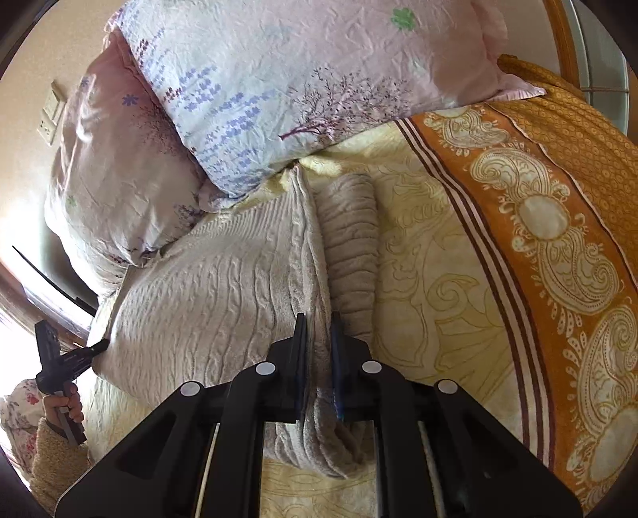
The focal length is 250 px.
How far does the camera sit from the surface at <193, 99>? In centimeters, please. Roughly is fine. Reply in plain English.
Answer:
I'd say 21 centimetres.
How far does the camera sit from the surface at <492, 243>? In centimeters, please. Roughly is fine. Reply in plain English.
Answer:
I'd say 12 centimetres.
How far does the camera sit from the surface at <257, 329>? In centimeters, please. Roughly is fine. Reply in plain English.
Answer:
I'd say 14 centimetres.
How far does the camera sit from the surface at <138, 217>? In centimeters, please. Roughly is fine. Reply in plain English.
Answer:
I'd say 31 centimetres.
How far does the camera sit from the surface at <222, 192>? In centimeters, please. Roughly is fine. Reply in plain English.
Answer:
I'd say 35 centimetres.
